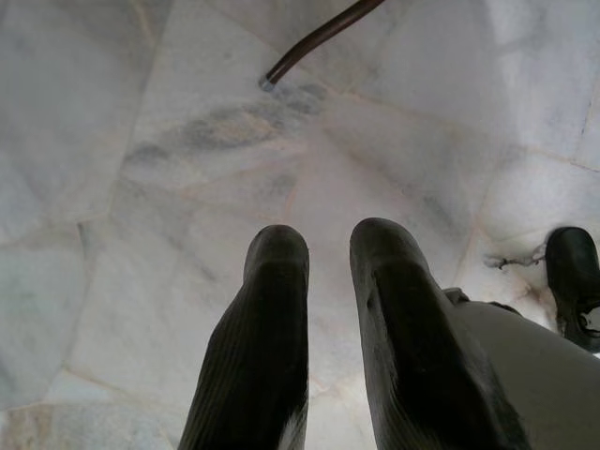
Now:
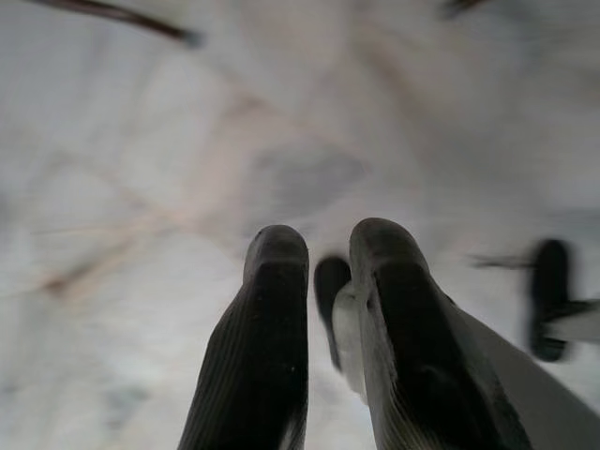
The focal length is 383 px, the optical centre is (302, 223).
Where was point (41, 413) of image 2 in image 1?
out of view
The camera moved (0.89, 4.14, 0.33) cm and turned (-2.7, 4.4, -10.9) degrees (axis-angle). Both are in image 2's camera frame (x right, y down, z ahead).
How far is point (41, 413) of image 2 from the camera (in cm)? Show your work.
In image 1: out of view, so can't triangulate
Depth by eye ≈ 73.6 cm
